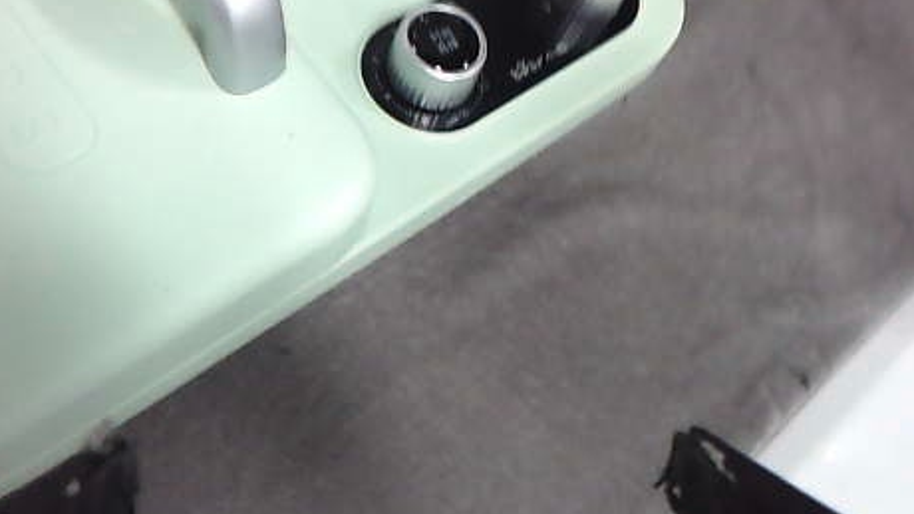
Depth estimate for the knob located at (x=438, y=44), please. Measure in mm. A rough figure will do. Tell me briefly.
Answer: Close to 315 mm.
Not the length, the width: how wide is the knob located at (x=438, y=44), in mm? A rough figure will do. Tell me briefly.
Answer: The knob located at (x=438, y=44): about 33 mm.
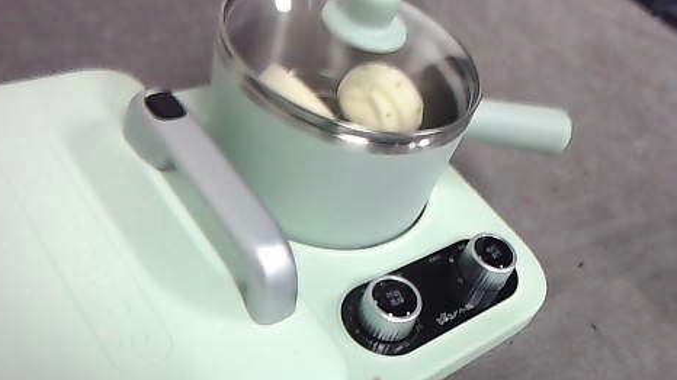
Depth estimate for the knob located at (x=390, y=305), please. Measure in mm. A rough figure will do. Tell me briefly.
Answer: Close to 364 mm.
